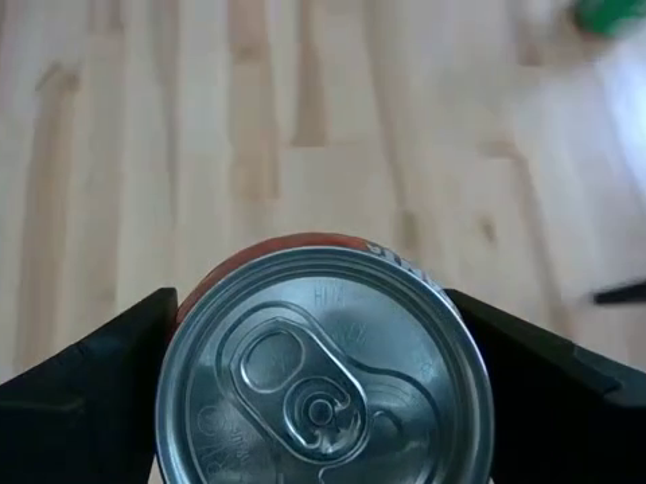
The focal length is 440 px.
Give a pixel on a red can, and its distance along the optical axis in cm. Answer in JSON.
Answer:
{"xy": [322, 370], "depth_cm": 7.4}

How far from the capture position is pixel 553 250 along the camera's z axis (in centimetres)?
38.0

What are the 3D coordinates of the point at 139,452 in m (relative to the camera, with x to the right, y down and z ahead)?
(-0.033, 0.038, 0.076)

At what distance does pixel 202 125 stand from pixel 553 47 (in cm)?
34.8

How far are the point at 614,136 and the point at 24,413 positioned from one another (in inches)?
19.38

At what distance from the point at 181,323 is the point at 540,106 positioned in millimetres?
436

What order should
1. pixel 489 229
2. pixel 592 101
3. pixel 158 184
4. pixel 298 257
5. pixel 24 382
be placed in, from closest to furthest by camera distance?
pixel 24 382 < pixel 298 257 < pixel 158 184 < pixel 489 229 < pixel 592 101

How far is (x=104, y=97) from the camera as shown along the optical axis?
1.207 ft

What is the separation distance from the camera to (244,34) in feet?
1.334

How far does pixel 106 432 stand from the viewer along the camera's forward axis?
0.064 m

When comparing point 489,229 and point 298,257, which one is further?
point 489,229

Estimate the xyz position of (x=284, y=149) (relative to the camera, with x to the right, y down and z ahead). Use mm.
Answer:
(-34, -80, 376)

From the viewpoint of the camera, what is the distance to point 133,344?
0.073 metres

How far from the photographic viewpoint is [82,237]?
329 mm

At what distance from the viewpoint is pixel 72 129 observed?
354 millimetres

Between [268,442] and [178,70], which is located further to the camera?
[178,70]

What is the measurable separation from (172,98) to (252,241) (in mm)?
152

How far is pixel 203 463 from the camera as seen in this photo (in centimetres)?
7.0
